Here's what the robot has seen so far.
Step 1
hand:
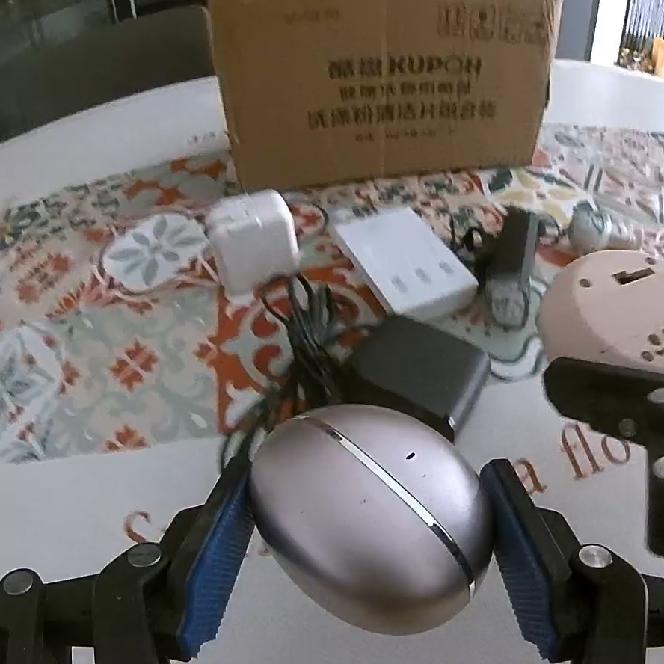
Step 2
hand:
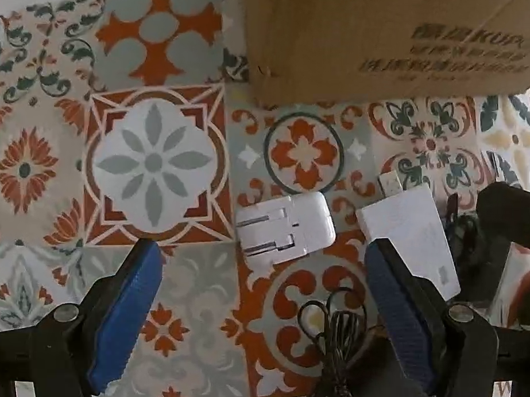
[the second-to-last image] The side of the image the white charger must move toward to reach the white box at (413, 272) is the right.
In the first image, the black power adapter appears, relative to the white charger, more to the right.
